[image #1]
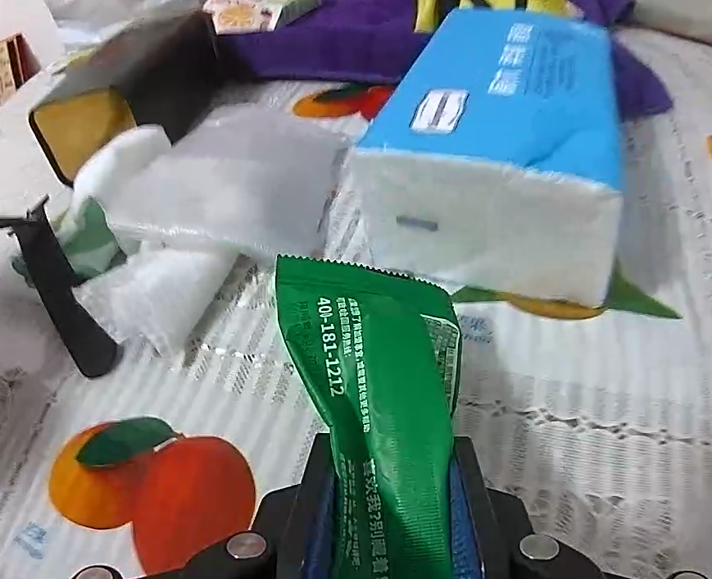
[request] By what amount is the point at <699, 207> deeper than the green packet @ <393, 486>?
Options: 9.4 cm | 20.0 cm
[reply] 9.4 cm
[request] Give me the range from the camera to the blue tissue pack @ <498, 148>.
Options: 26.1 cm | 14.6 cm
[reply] 14.6 cm
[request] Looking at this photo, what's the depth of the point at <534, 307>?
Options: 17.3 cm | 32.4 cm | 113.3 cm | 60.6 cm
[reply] 17.3 cm
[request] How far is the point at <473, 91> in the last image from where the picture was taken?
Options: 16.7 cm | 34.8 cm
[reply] 16.7 cm
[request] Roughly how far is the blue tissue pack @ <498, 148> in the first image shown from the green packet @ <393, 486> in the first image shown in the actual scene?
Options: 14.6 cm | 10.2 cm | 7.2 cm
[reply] 10.2 cm
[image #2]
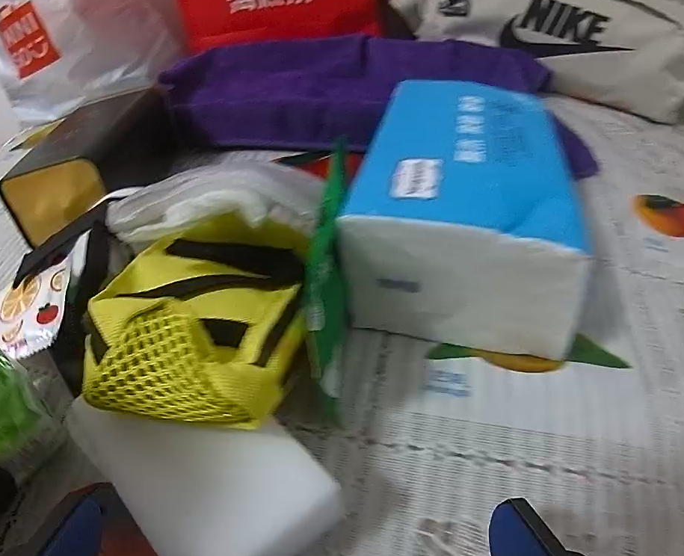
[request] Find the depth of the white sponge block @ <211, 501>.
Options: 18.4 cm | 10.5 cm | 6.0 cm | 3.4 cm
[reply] 10.5 cm
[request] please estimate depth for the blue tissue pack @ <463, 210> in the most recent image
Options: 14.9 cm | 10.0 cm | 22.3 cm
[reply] 14.9 cm
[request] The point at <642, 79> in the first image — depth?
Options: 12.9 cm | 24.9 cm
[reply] 24.9 cm
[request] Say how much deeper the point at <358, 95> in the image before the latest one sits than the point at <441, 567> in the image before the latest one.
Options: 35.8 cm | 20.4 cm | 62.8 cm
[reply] 20.4 cm
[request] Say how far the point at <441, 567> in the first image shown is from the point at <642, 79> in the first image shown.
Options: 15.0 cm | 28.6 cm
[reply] 28.6 cm
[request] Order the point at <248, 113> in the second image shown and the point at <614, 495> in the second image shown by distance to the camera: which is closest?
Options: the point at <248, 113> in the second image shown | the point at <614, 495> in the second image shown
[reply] the point at <614, 495> in the second image shown
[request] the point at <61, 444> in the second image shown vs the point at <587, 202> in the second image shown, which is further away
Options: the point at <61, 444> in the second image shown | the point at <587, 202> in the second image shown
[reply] the point at <587, 202> in the second image shown
